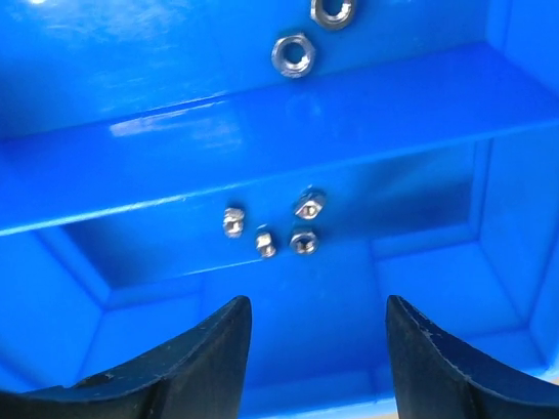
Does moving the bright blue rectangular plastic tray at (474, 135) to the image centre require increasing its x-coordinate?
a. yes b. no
b
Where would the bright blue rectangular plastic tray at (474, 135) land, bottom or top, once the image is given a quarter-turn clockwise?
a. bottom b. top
a
